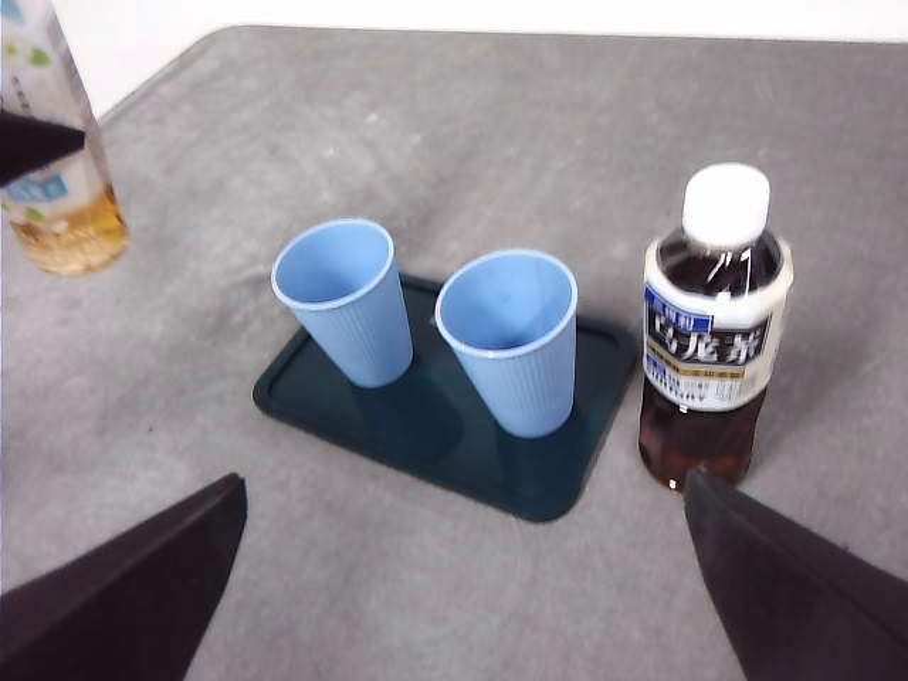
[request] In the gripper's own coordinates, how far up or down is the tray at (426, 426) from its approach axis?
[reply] 14.8 cm down
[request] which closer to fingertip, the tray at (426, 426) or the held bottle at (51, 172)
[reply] the held bottle
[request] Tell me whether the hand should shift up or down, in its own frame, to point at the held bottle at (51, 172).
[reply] up
